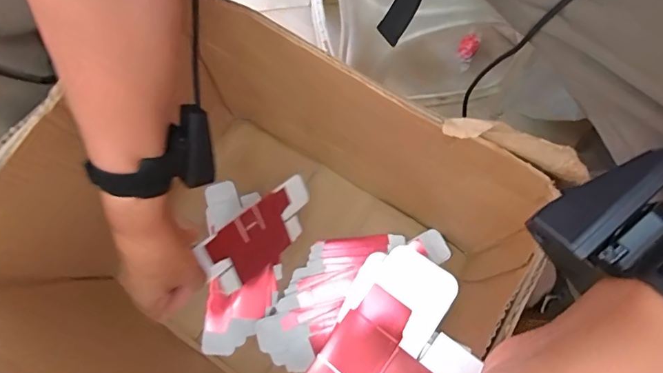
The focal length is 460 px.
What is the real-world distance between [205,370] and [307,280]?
0.17m

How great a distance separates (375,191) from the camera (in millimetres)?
662

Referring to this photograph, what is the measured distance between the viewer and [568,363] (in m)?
0.19

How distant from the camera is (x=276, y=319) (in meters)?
0.61

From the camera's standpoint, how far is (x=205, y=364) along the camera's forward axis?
615mm

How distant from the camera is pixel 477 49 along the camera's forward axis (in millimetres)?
706

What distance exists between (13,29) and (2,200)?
140 millimetres

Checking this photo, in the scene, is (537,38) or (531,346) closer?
(531,346)

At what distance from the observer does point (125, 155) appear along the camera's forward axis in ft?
1.10

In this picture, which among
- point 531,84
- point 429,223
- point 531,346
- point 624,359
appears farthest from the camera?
point 429,223

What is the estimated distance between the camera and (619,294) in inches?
8.17

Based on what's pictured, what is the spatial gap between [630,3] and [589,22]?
27 mm

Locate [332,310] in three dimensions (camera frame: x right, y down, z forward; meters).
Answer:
(0.001, 0.160, 0.601)

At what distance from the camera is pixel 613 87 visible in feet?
1.06

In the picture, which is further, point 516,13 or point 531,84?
point 531,84

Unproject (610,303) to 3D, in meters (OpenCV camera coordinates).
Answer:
(0.124, 0.051, 0.206)

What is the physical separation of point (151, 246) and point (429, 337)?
241 millimetres

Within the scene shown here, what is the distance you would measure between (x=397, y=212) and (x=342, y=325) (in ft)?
1.30

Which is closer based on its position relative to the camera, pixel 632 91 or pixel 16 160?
pixel 632 91

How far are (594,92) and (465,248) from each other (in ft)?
0.98

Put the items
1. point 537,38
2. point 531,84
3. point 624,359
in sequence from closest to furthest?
1. point 624,359
2. point 537,38
3. point 531,84

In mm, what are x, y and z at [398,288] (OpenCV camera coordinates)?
(38, 59, 267)

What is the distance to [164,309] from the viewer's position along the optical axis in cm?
47.0
